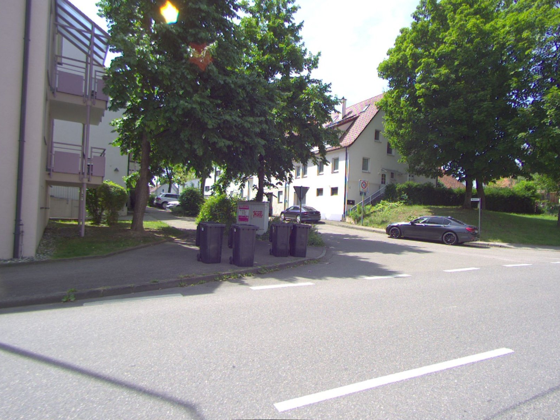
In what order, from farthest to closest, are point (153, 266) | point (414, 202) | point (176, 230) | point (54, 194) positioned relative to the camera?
point (414, 202) → point (54, 194) → point (176, 230) → point (153, 266)

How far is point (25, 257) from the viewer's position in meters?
8.09

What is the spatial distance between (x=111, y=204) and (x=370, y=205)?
65.5 ft

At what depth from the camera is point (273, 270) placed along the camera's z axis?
8505 millimetres

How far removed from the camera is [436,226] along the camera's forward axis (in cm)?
1926

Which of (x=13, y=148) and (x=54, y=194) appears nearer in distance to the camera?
(x=13, y=148)

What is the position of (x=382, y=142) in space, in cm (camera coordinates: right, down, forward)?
(957, -601, 3248)

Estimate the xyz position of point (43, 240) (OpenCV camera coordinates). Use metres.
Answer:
(-6.80, 0.83, 9.78)

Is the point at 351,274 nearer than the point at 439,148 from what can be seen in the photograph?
Yes

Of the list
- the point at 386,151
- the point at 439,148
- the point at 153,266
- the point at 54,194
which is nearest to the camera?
the point at 153,266

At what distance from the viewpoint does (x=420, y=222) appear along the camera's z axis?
1976 cm

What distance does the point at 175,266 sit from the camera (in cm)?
748

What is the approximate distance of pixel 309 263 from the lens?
10.0 m

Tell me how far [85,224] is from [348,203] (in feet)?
72.1

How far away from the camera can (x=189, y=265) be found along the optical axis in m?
7.88

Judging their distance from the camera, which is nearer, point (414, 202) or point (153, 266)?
point (153, 266)

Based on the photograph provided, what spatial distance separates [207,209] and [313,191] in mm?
16989

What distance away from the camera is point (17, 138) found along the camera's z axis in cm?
850

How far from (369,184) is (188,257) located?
25480 millimetres

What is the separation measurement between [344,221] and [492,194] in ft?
56.7

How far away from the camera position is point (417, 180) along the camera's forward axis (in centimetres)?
3493

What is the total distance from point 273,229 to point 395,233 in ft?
40.1

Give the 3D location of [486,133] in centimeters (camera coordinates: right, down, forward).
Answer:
(1338, -474, 2267)
